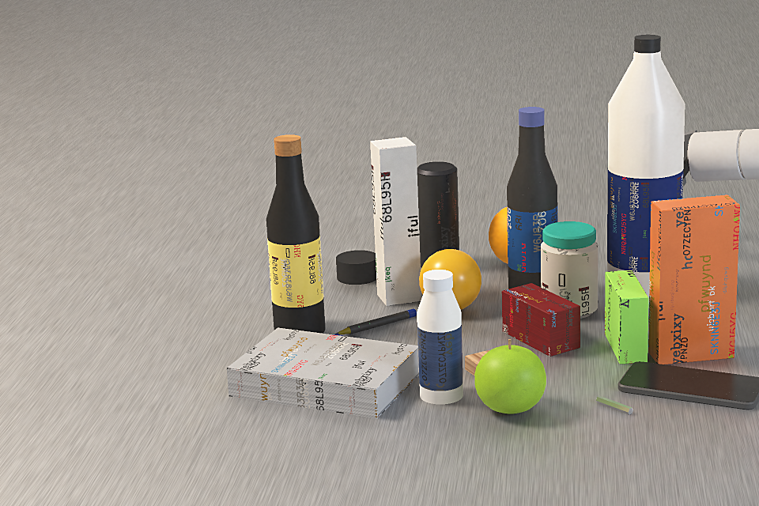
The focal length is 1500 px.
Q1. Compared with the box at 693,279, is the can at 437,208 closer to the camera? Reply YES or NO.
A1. NO

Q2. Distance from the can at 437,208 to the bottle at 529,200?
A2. About 0.16 metres apart.

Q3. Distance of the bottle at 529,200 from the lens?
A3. Its depth is about 1.76 metres.

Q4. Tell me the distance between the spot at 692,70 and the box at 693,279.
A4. It comes to 1.44 metres.

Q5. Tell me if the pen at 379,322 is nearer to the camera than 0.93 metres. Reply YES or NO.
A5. NO

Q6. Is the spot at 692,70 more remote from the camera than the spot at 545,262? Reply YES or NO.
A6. YES

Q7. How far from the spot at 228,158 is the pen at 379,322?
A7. I get 0.81 metres.

